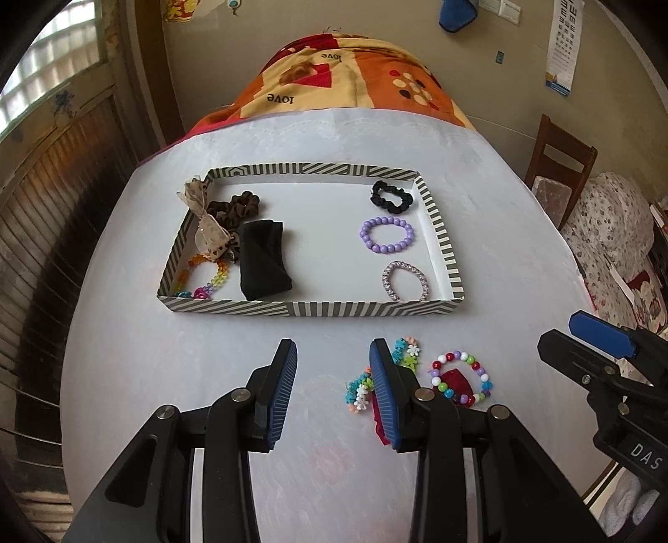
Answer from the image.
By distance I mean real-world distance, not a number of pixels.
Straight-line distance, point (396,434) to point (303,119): 48 cm.
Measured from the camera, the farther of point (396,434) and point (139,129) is point (139,129).
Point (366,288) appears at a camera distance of 28 cm.
